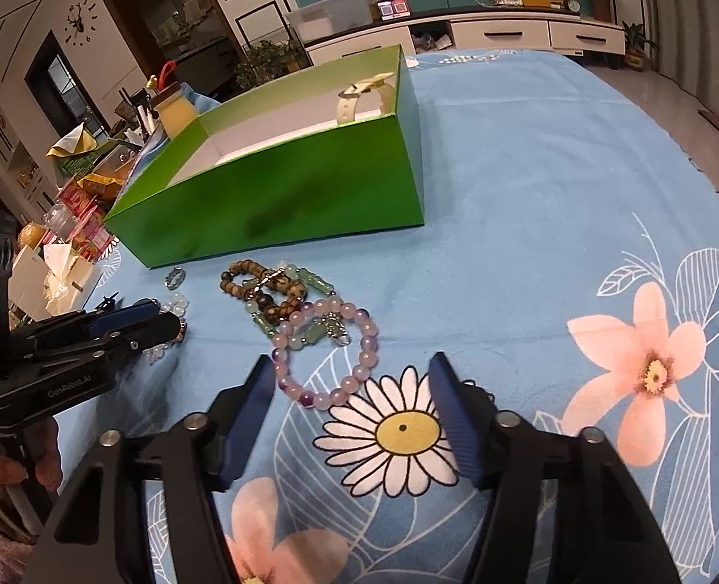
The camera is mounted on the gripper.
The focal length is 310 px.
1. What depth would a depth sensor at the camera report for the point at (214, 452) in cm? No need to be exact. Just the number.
7
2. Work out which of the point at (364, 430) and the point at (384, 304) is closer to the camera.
point at (364, 430)
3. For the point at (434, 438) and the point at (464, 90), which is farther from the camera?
point at (464, 90)
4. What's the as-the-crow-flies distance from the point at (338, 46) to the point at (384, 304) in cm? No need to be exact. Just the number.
182
